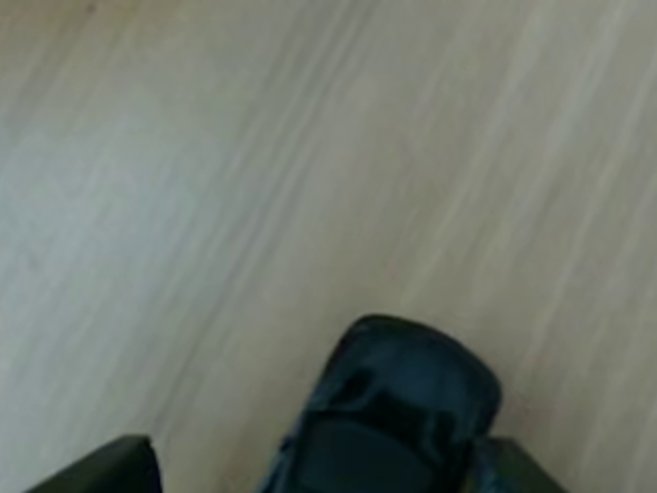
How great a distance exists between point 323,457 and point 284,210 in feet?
0.154

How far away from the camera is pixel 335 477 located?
0.381ft

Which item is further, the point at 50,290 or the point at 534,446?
the point at 50,290

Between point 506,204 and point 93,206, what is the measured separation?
7.6cm

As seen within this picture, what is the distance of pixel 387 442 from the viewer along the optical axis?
117 mm

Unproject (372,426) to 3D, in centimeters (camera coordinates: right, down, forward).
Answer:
(0.7, 2.7, 11.8)

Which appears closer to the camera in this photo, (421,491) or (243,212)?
(421,491)

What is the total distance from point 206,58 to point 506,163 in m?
0.060

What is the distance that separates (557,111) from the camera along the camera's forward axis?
14.0cm

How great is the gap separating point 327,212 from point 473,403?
44 mm

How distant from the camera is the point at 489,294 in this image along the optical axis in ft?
0.445

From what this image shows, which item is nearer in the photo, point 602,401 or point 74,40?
point 602,401

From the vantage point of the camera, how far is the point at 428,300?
137mm

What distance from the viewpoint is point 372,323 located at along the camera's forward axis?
12.7 cm

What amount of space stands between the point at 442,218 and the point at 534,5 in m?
0.044

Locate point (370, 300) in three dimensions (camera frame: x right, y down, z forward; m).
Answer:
(0.008, 0.010, 0.139)

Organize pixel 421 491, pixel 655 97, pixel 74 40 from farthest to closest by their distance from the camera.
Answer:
pixel 74 40
pixel 655 97
pixel 421 491

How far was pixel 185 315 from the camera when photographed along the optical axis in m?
0.144

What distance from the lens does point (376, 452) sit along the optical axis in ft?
0.382

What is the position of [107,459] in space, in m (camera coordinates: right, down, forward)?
(-0.028, 0.027, 0.105)

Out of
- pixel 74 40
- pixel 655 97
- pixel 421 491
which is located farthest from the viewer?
pixel 74 40

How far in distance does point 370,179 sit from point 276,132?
0.065 feet

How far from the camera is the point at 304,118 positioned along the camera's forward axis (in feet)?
0.485
